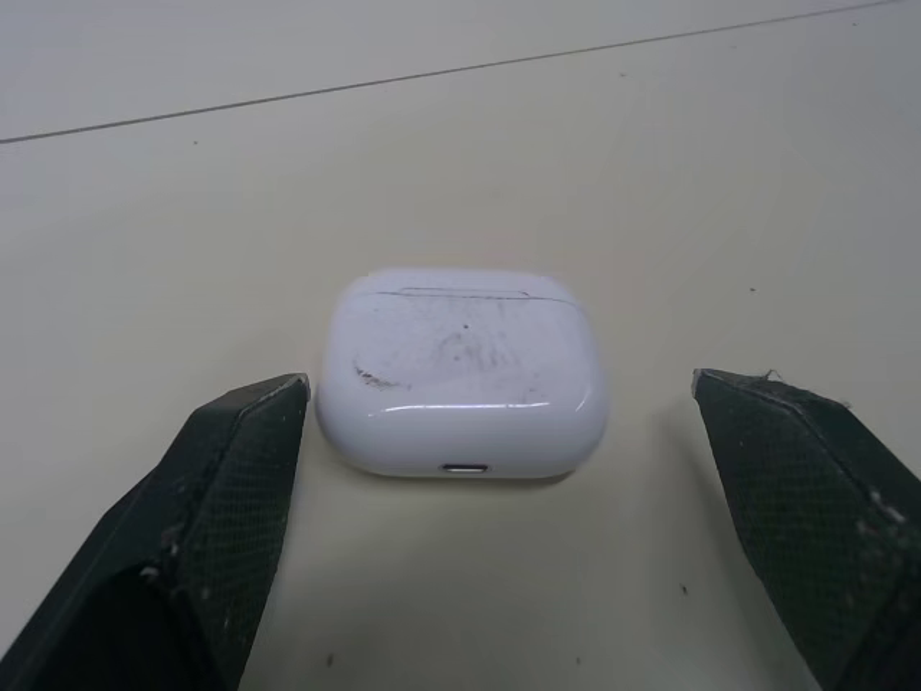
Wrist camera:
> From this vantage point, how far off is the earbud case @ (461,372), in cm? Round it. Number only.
9
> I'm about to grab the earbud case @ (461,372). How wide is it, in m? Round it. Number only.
0.05
